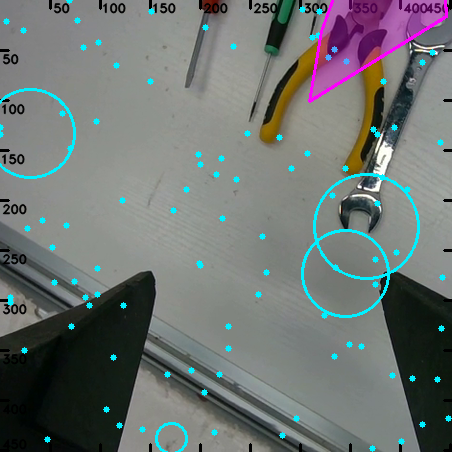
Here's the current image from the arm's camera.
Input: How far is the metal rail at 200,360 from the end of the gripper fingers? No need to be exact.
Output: Approximately 169 mm
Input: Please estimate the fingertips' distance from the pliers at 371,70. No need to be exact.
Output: Approximately 169 mm
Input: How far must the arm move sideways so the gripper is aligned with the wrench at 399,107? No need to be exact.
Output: 89 mm to the right
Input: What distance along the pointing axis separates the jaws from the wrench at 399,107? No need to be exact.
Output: Approximately 142 mm
